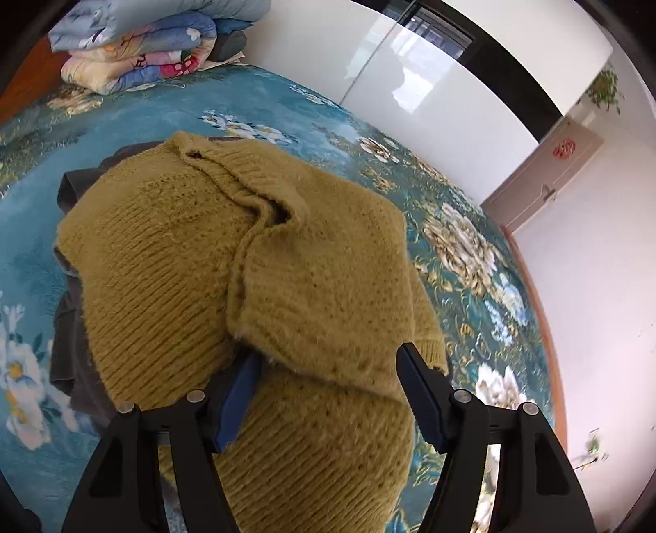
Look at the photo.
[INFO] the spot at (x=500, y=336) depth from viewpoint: 47.0 cm.
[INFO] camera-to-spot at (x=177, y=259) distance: 11.6 cm.
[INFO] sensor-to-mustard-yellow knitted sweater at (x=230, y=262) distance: 12.8 cm.
